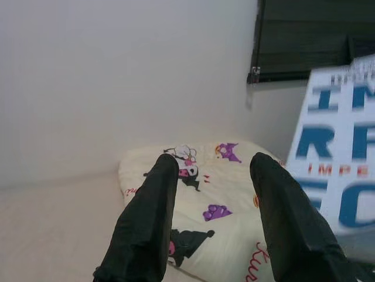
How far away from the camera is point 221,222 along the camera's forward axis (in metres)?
0.588

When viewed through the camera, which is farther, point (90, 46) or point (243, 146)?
point (243, 146)

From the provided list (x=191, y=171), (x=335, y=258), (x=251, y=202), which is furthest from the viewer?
(x=191, y=171)

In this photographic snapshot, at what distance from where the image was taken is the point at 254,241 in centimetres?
53.7

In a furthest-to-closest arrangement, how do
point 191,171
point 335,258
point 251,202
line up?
point 191,171
point 251,202
point 335,258

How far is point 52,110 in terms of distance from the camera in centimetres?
81.9

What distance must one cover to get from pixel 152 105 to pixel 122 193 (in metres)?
0.334

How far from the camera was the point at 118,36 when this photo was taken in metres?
0.809

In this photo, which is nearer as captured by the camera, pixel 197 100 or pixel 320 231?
pixel 320 231

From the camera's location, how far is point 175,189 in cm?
9.3

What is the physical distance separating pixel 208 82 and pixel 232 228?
0.581 metres

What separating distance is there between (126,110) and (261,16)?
619 millimetres

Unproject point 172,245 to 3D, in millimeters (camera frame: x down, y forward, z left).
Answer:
(241, 557, 40)

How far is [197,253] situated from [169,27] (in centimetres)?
72.0

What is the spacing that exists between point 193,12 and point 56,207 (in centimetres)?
80.7

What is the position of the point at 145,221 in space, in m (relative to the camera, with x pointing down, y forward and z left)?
(0.022, 0.064, 0.012)

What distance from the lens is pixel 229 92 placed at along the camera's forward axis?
3.263 ft

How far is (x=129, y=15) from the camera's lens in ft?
2.623

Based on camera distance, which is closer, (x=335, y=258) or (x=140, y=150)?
(x=335, y=258)

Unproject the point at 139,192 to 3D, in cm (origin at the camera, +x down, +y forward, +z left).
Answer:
(1.6, 7.5, 1.6)

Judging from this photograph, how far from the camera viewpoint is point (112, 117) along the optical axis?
2.895 feet

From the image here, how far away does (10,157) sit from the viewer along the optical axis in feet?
2.721
